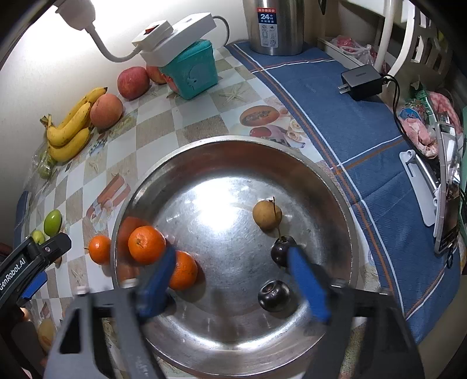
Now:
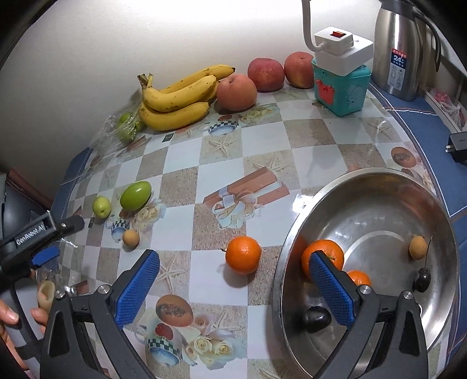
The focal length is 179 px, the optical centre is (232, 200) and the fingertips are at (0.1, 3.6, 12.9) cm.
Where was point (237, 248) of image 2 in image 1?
[93, 245]
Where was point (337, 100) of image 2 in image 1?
[179, 86]
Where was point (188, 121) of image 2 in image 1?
[77, 148]
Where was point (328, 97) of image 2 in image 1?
[173, 86]
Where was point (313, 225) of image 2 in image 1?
[136, 216]
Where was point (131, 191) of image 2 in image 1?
[48, 220]
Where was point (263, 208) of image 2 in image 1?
[115, 209]
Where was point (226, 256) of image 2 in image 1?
[90, 254]
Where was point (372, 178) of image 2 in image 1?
[191, 156]
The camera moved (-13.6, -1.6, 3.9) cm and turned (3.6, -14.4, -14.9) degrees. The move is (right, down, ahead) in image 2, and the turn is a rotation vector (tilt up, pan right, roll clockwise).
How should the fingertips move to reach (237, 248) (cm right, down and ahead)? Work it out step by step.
In image 1: (93, 245)
Lens distortion: too large to triangulate
Depth by eye ~ 15.2 cm
Right of the camera = (x - centre x) * depth / focal length = (237 - 232) * 15.2 / 179 = 0.4 cm
Down from the camera = (y - centre y) * depth / focal length = (248 - 200) * 15.2 / 179 = 4.1 cm
From the fingertips = (right, down, depth) - fingertips = (0.4, 4.1, 15.2) - (0.1, 3.6, 12.9) = (0.3, 0.5, 2.3) cm
Is that point where the fingertips would close? no
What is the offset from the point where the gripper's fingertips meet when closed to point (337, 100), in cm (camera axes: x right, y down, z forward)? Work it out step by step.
In image 1: (179, 86)
Lens distortion: too large to triangulate
Depth by eye ~ 20.5 cm
Right of the camera ~ 15.9 cm
Down from the camera ~ -15.2 cm
From the fingertips = (right, down, depth) - fingertips = (15.9, -15.2, 20.5) - (0.1, 3.6, 12.9) = (15.8, -18.8, 7.6) cm
Is that point where the fingertips would close? no
